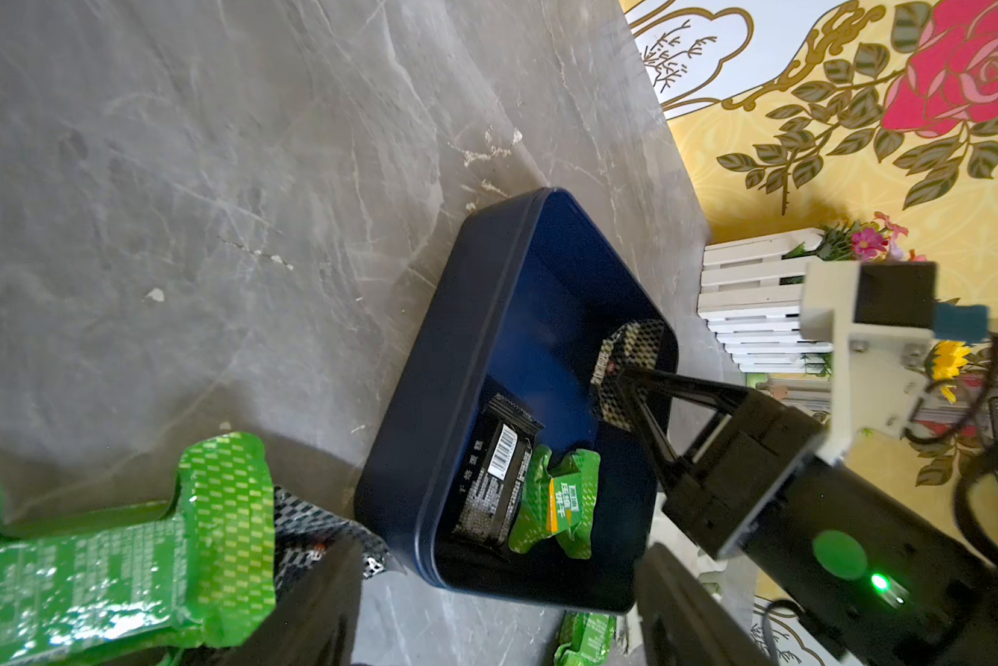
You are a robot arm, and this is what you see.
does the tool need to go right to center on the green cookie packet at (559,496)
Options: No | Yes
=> Yes
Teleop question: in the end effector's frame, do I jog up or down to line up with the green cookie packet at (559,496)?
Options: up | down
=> down
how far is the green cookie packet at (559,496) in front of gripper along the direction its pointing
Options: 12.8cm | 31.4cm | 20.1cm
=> 12.8cm
